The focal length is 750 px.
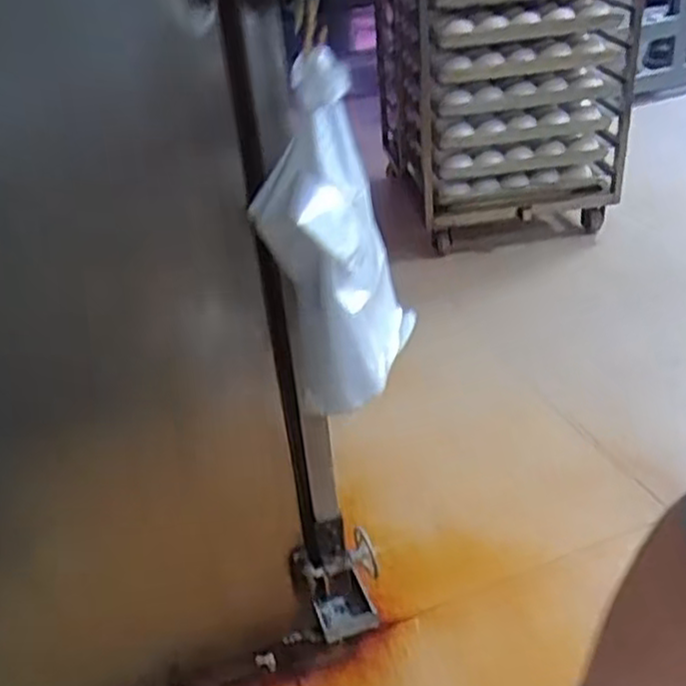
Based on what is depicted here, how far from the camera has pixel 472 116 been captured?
7.184 feet

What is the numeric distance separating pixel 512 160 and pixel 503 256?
0.293 meters

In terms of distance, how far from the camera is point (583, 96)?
221.0 centimetres

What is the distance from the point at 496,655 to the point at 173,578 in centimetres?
56.3

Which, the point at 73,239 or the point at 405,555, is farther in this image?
the point at 405,555

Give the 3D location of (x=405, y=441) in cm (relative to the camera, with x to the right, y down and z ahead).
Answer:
(15.2, 23.8, 181.0)

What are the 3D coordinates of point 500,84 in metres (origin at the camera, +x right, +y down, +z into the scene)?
(0.454, -0.744, 2.154)

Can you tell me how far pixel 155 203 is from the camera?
3.326 ft

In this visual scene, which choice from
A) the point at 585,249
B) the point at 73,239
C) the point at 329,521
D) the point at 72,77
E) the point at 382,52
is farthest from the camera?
the point at 382,52

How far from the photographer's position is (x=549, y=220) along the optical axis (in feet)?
7.829

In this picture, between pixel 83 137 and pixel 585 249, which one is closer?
pixel 83 137

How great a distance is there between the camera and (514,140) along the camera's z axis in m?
2.261

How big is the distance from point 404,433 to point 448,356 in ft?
0.987

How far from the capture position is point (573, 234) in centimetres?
242.7

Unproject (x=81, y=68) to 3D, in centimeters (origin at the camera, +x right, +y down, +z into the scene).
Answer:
(-26.9, -28.2, 77.3)

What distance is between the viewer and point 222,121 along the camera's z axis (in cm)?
92.3

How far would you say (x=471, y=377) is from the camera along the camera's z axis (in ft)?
6.572

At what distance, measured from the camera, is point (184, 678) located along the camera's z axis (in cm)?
129.1

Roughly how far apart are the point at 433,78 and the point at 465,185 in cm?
35.6

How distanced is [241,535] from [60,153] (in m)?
0.674

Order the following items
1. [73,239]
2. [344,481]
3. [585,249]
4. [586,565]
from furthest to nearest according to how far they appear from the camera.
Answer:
[585,249] > [344,481] > [586,565] > [73,239]

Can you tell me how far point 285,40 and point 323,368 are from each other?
0.465m

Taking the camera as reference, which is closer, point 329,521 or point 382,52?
point 329,521
